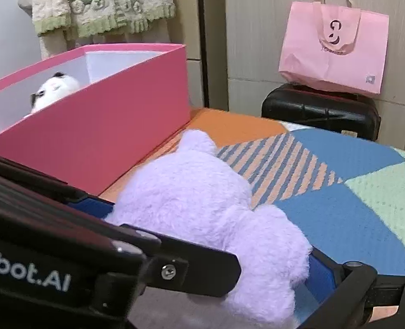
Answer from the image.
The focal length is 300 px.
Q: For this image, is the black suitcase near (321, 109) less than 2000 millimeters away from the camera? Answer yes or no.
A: yes
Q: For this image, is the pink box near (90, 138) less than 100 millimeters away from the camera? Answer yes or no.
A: no
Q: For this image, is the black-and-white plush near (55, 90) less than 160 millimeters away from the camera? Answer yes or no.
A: no
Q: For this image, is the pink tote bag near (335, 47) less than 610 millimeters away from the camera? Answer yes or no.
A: no
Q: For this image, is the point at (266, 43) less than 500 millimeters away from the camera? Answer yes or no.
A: no
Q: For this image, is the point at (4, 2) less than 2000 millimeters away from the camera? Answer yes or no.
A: yes
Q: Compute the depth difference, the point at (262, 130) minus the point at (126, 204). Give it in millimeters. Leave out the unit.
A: 282
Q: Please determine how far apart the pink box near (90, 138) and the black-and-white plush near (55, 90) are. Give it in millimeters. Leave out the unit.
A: 103
